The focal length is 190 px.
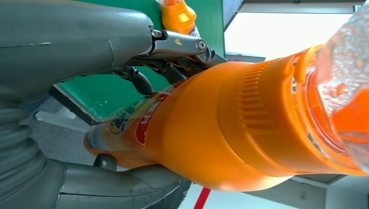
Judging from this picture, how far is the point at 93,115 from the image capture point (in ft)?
0.949

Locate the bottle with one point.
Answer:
(217, 131)
